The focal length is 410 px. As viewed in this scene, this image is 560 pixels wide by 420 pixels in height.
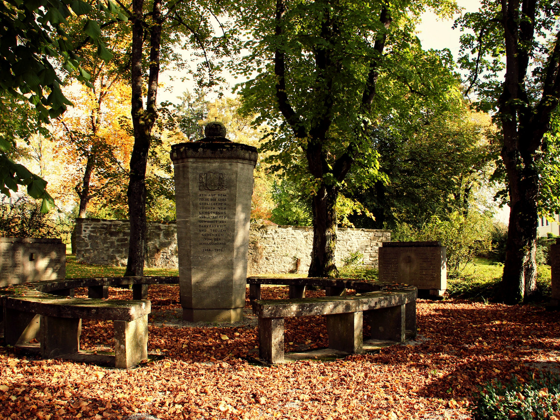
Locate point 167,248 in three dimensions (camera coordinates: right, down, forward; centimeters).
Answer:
(-410, 142, 1524)

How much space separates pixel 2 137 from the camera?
293 centimetres

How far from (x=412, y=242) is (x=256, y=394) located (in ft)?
25.2

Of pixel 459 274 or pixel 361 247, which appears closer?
pixel 459 274

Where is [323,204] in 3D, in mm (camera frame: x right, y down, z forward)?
(1236, -158, 11613)

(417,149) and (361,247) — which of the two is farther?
(417,149)

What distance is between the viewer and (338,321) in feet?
15.4

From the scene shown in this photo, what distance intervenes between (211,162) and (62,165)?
21222 millimetres

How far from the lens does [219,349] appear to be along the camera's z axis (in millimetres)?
4707

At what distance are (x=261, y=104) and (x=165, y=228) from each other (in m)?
5.98

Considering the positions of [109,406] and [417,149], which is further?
[417,149]

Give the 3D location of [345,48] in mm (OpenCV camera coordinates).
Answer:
(1622, -4026, 10235)

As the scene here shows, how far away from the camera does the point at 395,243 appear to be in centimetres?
1059

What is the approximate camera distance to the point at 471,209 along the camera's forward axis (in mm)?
23443

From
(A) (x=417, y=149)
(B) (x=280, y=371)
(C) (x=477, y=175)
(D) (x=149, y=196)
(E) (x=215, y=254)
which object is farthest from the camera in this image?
(C) (x=477, y=175)

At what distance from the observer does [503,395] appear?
2.63 meters

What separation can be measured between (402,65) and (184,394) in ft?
34.3

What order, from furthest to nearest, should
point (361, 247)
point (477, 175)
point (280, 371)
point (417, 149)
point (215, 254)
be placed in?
point (477, 175) > point (417, 149) > point (361, 247) > point (215, 254) > point (280, 371)

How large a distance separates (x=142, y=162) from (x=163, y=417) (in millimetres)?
8887

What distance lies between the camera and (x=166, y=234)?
15221 mm

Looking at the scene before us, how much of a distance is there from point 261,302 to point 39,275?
6.53 metres

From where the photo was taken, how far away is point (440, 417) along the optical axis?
2.93 metres

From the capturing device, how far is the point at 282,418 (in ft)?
9.60
